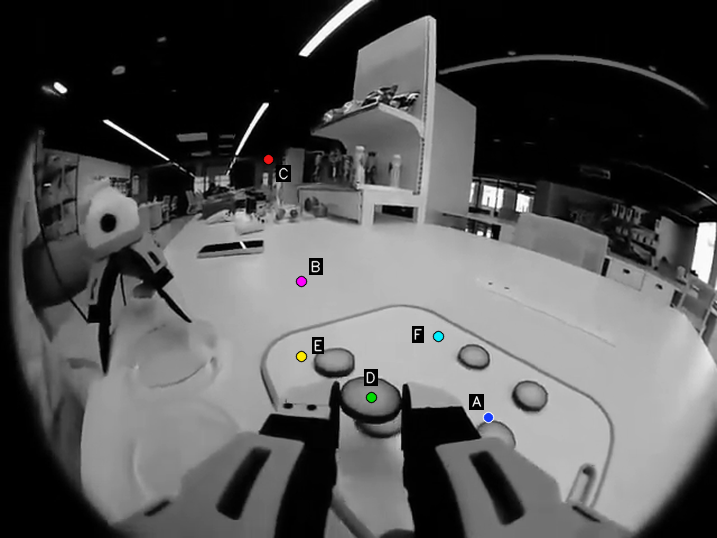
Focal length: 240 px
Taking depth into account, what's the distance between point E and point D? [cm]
10.2
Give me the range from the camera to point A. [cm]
12.9
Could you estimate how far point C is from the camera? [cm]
516.6
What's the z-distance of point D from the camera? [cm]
10.5
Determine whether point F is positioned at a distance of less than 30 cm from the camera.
Yes
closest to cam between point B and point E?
point E
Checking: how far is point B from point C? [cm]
612.8
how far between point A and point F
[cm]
10.8
